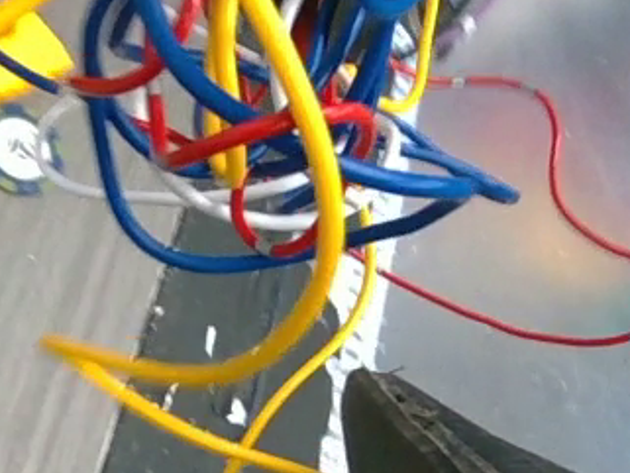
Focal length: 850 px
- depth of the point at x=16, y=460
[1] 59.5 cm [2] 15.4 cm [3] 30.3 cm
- 3
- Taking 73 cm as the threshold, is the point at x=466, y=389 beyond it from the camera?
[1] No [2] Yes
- 1
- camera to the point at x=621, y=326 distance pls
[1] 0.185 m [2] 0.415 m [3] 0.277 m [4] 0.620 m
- 4
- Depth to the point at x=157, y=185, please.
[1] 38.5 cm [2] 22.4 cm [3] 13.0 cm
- 1
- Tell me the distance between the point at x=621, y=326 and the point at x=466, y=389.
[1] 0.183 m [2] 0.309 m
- 1
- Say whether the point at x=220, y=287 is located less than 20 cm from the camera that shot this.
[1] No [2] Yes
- 1
